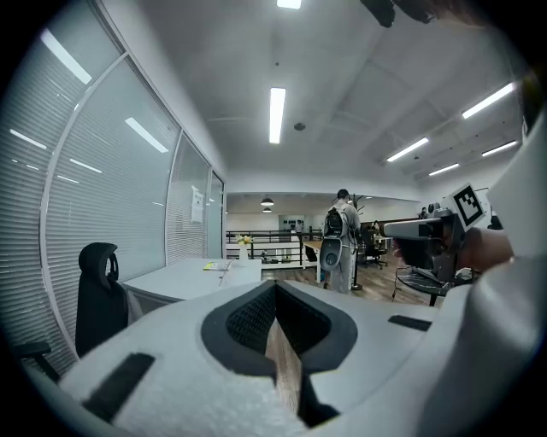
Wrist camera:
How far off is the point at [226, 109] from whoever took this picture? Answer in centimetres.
217.4

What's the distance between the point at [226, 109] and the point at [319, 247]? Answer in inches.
137.1

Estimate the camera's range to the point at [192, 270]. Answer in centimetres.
105.9

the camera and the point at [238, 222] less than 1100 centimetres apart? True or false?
True.

